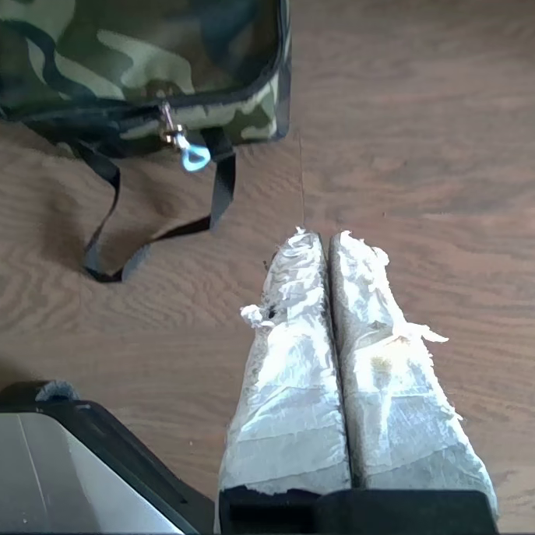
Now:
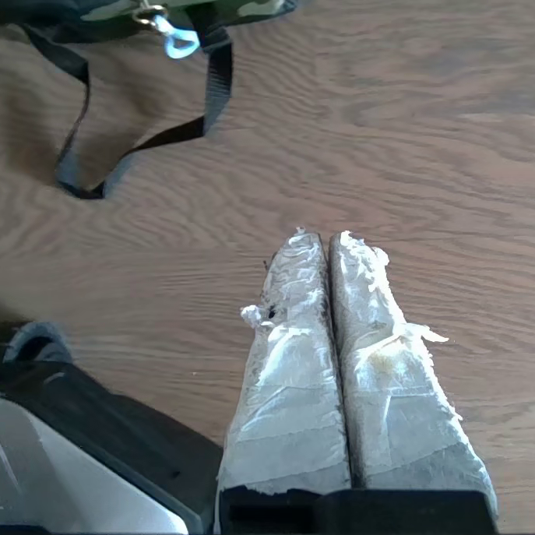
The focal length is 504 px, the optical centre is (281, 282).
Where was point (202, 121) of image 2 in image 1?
[208, 219]
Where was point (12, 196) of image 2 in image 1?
[42, 280]
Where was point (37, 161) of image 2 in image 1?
[67, 251]
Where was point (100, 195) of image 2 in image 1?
[119, 279]
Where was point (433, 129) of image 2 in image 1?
[400, 226]
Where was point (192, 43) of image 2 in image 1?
[204, 158]
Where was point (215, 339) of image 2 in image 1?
[211, 410]
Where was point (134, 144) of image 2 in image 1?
[150, 237]
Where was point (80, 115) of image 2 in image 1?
[108, 214]
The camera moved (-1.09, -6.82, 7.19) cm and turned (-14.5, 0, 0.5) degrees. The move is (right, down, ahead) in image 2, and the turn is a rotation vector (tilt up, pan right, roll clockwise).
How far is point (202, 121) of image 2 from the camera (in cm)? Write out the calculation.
Match in image 1: (208, 219)
Lens distortion: small
With the camera's turn undone = (208, 219) rotated by (14.5, 0, -0.5) degrees = (202, 83)
Disparity in y = 83 − 121 = -38 px
Pixels from centre = 83 − 282 = -199 px
Depth = (focal length × move down − pixels from centre × move ahead) ÷ disparity = (504 × (-6.82) − (-199) × 7.19) ÷ (-38) = (-3437.28 − (-1430.81)) ÷ (-38) = -2006.47 ÷ (-38) = 52.8 cm
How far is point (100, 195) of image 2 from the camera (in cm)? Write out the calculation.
Match in image 1: (119, 279)
Lens distortion: small
With the camera's turn undone = (119, 279) rotated by (14.5, 0, -0.5) degrees = (113, 150)
Disparity in y = 150 − 195 = -45 px
Pixels from centre = 150 − 282 = -132 px
Depth = (focal length × move down − pixels from centre × move ahead) ÷ disparity = (504 × (-6.82) − (-132) × 7.19) ÷ (-45) = (-3437.28 − (-949.08)) ÷ (-45) = -2488.2 ÷ (-45) = 55.3 cm
